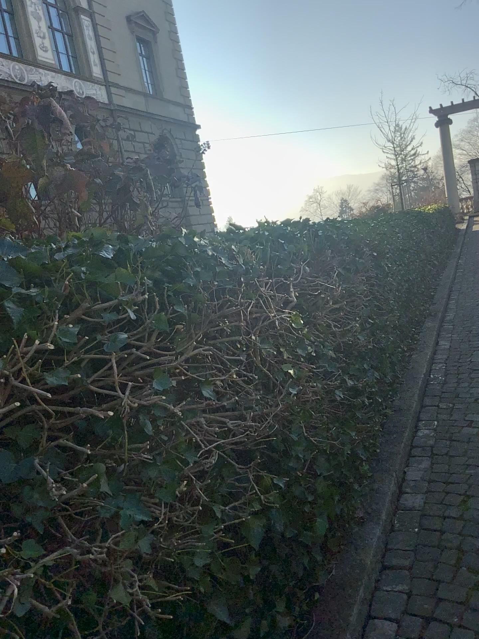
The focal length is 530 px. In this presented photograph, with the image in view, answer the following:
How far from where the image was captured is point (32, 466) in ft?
3.45

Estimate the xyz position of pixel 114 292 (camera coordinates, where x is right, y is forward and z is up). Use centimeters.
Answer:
(-33, 143, 6)

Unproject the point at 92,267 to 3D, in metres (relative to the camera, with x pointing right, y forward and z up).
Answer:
(-0.39, 1.42, 0.12)

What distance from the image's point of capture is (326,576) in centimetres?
210

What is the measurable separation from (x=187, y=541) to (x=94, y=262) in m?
0.76

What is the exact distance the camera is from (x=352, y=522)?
2.39 meters

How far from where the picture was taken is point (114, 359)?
139 cm

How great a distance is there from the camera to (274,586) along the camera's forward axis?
5.48ft

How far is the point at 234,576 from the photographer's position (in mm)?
1447

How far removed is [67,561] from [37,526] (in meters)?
0.10

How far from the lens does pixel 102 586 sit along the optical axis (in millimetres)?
1110

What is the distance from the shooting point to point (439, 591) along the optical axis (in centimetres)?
208

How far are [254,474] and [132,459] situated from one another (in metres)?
0.57

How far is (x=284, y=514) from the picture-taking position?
1.73 meters

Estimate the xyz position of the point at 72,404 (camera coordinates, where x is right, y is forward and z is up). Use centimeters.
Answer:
(-40, 128, -22)

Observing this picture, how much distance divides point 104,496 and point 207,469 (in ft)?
1.39
